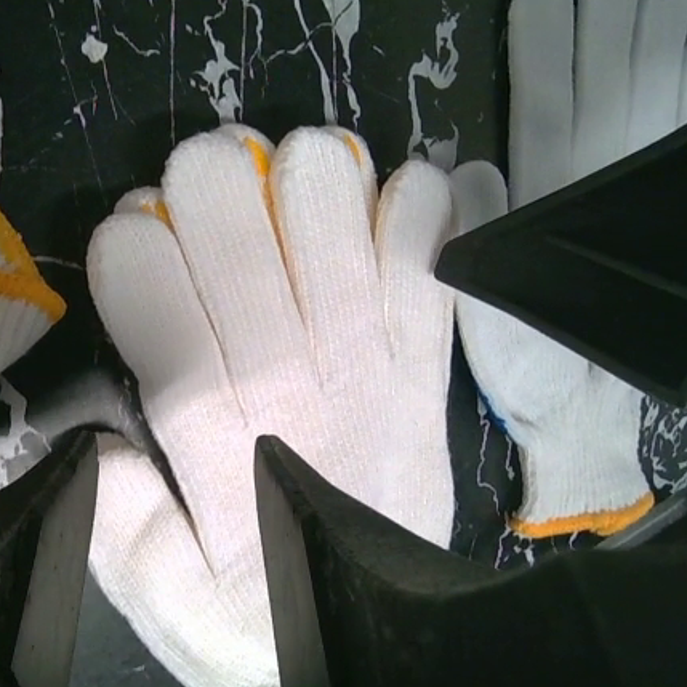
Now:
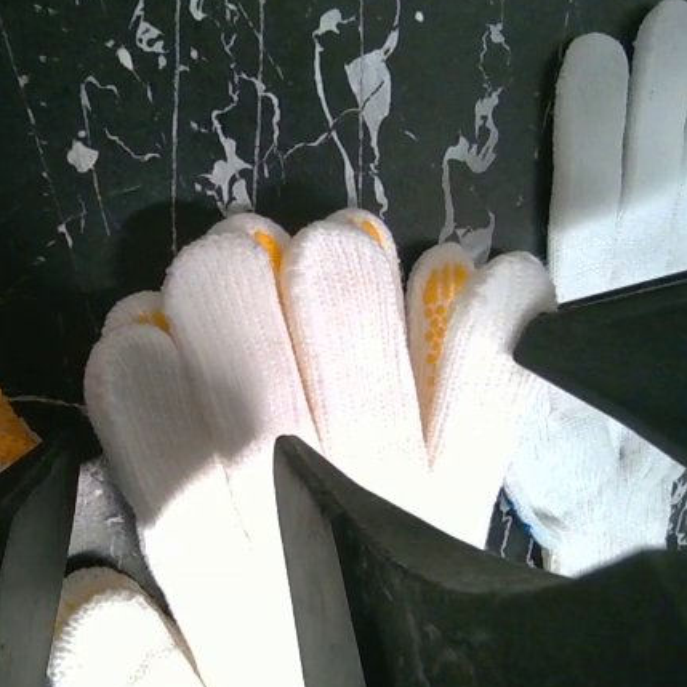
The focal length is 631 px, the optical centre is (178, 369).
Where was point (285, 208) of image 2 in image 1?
[269, 108]
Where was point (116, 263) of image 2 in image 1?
[123, 144]
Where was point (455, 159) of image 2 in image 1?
[420, 75]
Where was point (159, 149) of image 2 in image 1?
[159, 47]
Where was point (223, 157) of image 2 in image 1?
[214, 58]
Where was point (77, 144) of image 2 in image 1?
[90, 38]
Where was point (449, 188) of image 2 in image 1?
[415, 100]
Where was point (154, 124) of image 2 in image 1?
[154, 24]
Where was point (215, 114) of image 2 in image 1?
[206, 19]
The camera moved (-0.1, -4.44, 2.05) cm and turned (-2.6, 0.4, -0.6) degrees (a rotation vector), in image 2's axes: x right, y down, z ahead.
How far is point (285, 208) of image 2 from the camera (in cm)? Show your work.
In image 1: (269, 108)
Lens distortion: small
Without the rotation = (269, 108) rotated by (2.6, -0.4, 0.6) degrees = (269, 75)
Disparity in y = 75 - 208 = -133 px
Pixels from centre = 75 - 369 = -294 px
Depth = (focal length * move down - pixels from centre * move ahead) / disparity = (631 * (-4.44) - (-294) * 2.05) / (-133) = (-2801.64 - (-602.7)) / (-133) = -2198.94 / (-133) = 16.5 cm
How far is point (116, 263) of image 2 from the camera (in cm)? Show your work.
In image 1: (123, 144)
Lens distortion: small
Without the rotation = (123, 144) rotated by (2.6, -0.4, 0.6) degrees = (120, 110)
Disparity in y = 110 - 263 = -153 px
Pixels from centre = 110 - 369 = -259 px
Depth = (focal length * move down - pixels from centre * move ahead) / disparity = (631 * (-4.44) - (-259) * 2.05) / (-153) = (-2801.64 - (-530.95)) / (-153) = -2270.69 / (-153) = 14.8 cm
